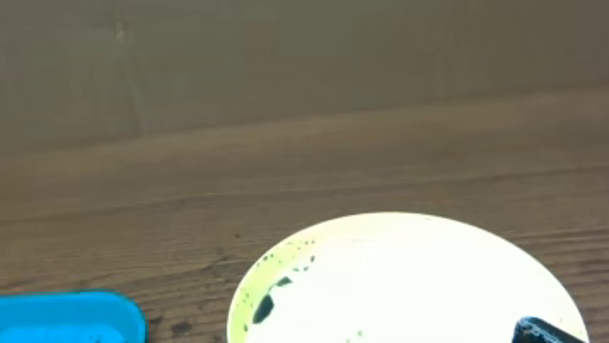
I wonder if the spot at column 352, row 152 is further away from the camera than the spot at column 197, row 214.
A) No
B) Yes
B
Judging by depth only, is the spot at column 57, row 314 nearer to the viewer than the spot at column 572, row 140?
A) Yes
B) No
A
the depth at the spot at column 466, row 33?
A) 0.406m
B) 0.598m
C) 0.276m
B
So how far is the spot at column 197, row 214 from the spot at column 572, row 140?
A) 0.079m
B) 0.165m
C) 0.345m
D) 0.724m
C
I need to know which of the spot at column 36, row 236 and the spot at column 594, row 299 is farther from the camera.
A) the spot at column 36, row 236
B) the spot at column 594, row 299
A
